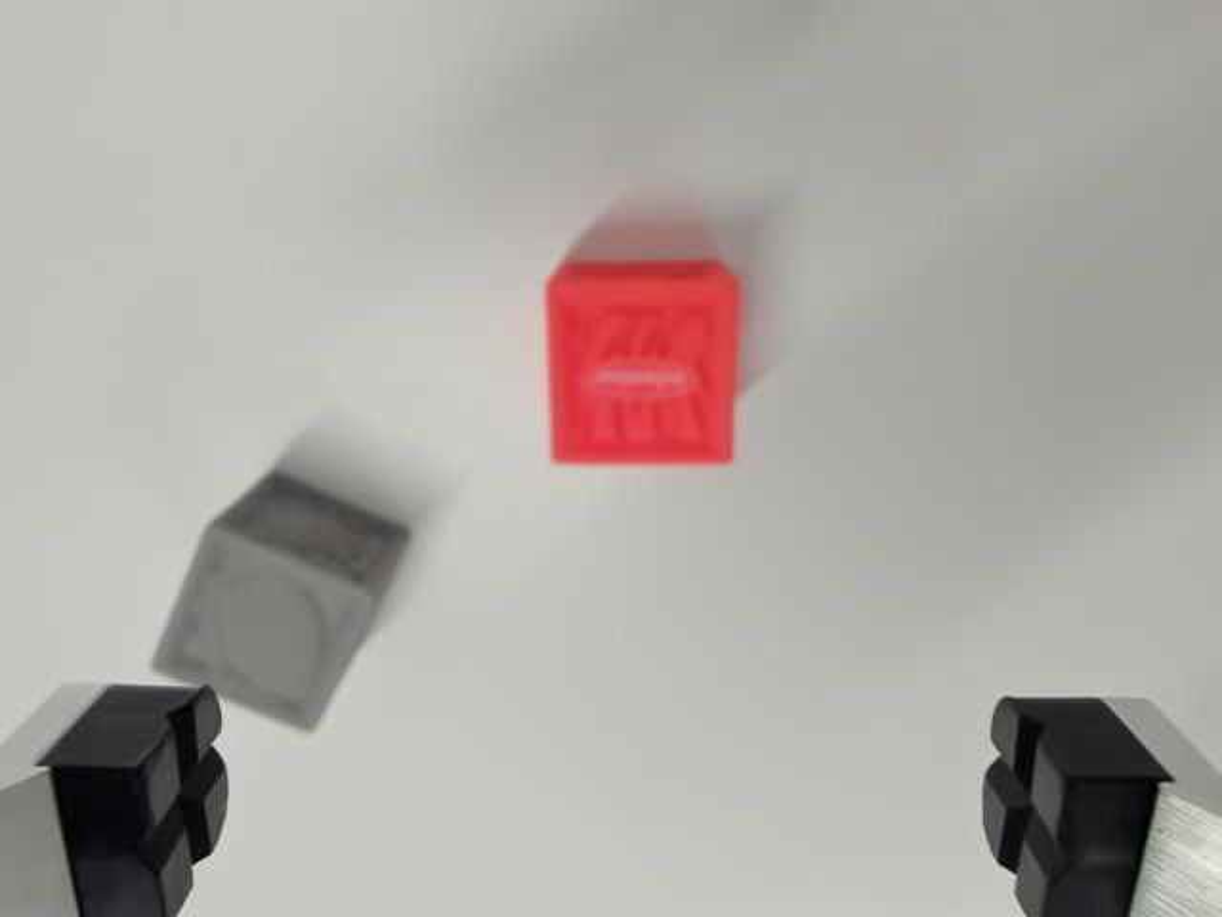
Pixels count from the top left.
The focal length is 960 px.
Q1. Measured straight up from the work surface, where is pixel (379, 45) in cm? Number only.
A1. 0.0

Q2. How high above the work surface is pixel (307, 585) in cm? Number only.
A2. 5.1

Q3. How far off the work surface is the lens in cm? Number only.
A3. 32.0

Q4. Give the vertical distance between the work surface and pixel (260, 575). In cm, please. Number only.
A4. 5.1

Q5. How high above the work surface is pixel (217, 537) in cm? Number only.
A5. 5.2

